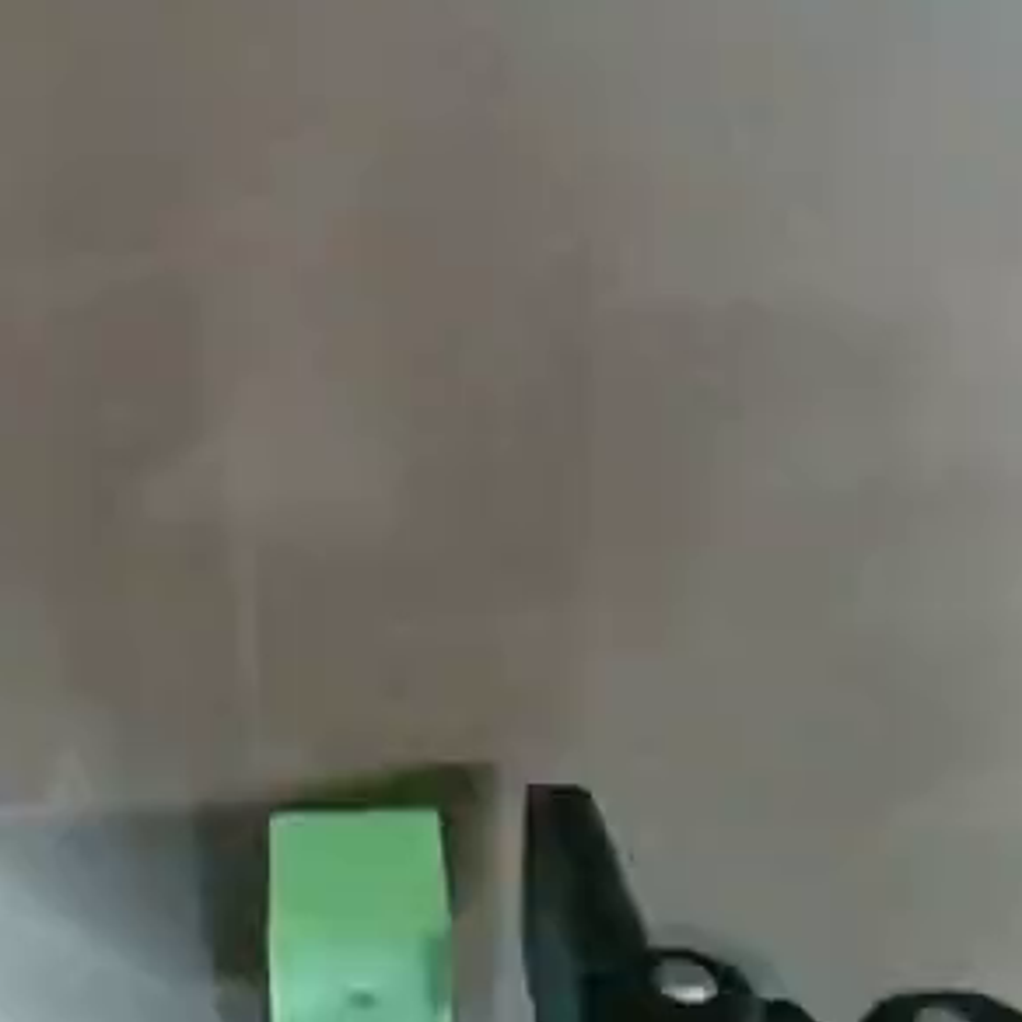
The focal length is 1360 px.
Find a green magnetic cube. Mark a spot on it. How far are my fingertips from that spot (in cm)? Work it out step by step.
Where the fingertips would meet: pixel (259, 838), depth: about 15.6 cm
Green magnetic cube: pixel (362, 883), depth: about 14.4 cm
Forward = object depth - fingertip depth = 14.4 - 15.6 = -1.2 cm
Right of the fingertips: about 1.1 cm
Down from the fingertips: about 0.1 cm
Total distance = sqrt(forward^2 + right^2 + down^2) = sqrt((-1.2)^2 + 1.1^2 + 0.1^2) = 1.6 cm
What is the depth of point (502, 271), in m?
0.14
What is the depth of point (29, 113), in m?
0.13
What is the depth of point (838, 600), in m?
0.15
